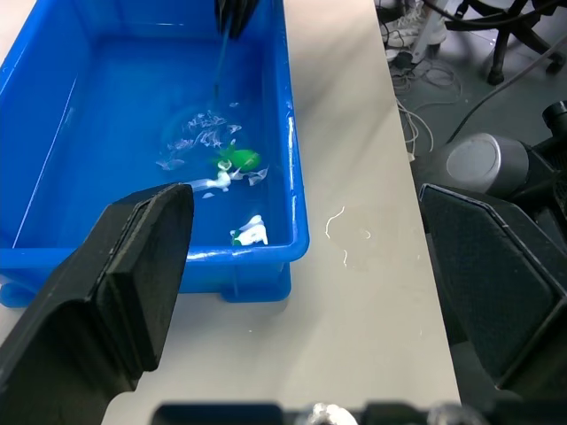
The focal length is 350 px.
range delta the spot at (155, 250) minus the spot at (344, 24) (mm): -299
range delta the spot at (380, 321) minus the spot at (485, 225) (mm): 136
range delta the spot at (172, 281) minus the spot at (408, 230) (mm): -166
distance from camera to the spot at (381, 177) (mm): 265
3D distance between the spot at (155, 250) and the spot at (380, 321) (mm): 175
